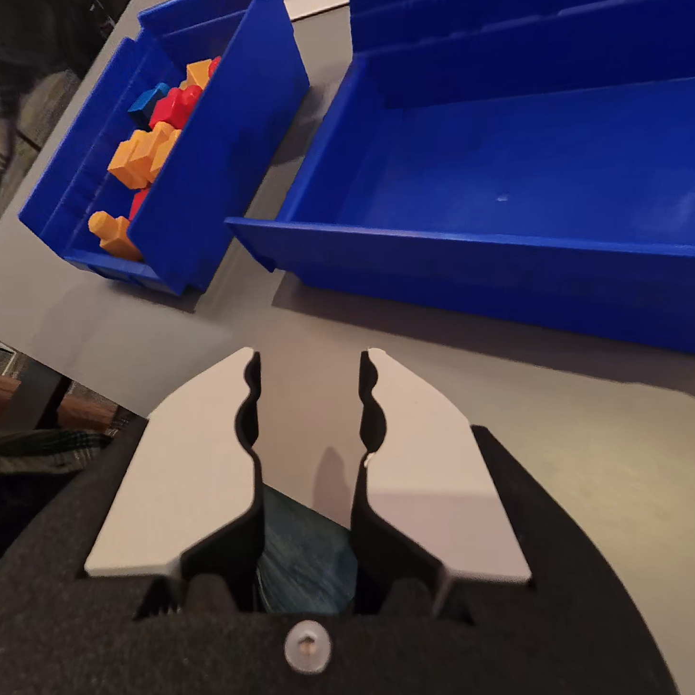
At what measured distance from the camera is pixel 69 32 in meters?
1.88

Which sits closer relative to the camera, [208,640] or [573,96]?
[208,640]

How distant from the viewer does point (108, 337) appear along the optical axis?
418 millimetres

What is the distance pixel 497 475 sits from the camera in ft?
0.27

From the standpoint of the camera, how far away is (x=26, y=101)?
349.4 centimetres

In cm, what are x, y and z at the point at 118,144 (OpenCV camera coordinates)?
(-27.6, -23.8, 45.5)

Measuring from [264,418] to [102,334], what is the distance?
0.858 feet

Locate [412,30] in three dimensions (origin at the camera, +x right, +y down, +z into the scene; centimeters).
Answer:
(4.6, -23.6, 32.1)

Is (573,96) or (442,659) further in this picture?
(573,96)

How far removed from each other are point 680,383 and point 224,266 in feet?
1.18

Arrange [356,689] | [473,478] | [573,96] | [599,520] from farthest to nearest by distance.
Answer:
[573,96] → [599,520] → [473,478] → [356,689]

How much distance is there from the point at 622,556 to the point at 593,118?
0.923 feet

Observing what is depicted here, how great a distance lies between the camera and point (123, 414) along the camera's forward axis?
0.67 metres

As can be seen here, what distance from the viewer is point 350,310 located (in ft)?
1.02

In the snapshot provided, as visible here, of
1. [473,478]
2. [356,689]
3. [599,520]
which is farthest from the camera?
[599,520]

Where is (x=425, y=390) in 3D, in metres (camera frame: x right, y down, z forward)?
(0.020, 0.013, 0.108)

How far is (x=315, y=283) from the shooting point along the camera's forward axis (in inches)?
12.48

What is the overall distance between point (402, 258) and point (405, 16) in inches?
8.55

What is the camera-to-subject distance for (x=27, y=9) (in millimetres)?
148

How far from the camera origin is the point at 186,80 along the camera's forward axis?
49.8 centimetres

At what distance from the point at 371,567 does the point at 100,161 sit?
1.758ft

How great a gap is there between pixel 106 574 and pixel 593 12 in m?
0.38
